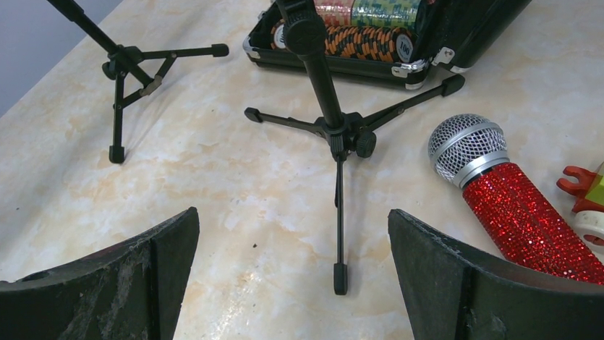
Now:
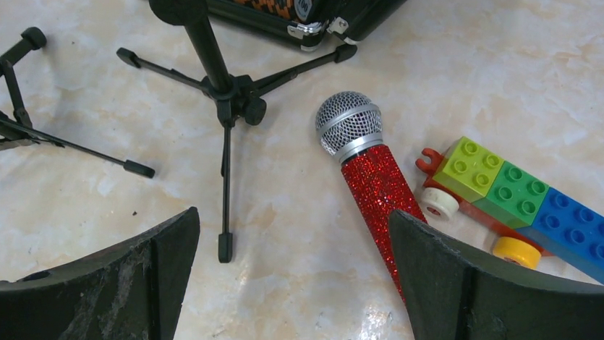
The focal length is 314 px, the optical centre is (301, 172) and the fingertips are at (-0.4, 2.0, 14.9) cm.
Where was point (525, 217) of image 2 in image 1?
out of view
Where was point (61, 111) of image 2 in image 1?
[201, 162]
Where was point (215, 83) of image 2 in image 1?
[329, 119]
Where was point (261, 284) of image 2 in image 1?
[380, 322]
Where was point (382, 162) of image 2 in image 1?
[513, 180]
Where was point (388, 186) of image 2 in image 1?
[525, 206]
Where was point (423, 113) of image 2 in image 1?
[556, 133]
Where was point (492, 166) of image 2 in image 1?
out of view
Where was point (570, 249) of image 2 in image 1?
out of view
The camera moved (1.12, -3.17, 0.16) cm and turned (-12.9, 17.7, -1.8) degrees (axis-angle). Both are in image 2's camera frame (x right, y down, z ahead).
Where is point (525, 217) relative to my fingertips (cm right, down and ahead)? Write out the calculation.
Match in image 1: out of view, so can't triangulate
Estimated depth ≈ 19.9 cm
Right of the camera ≈ 14.4 cm
Down from the camera ≈ 2.9 cm
From the fingertips = (right, down, depth) - fingertips = (14.4, 2.9, 19.9) - (-0.4, 2.0, 14.9) = (14.8, 0.9, 5.0) cm
Between the fingers? no
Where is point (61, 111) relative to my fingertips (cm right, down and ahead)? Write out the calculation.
Match in image 1: (201, 162)
Lens distortion: small
With the camera's turn undone = (201, 162) rotated by (12.9, -17.7, 1.8) degrees = (73, 75)
Disparity in y = 75 - 111 = -36 px
Pixels from centre = 75 - 172 = -97 px
Depth = (focal length × move down - pixels from centre × move ahead) / disparity = (314 × (-3.17) - (-97) × 0.16) / (-36) = (-995.38 - (-15.52)) / (-36) = -979.86 / (-36) = 27.2 cm
Right of the camera ≈ -21.1 cm
Down from the camera ≈ -5.4 cm
From the fingertips = (right, down, depth) - fingertips = (-21.1, -5.4, 27.2) - (-0.4, 2.0, 14.9) = (-20.7, -7.4, 12.3) cm
Between the fingers? no
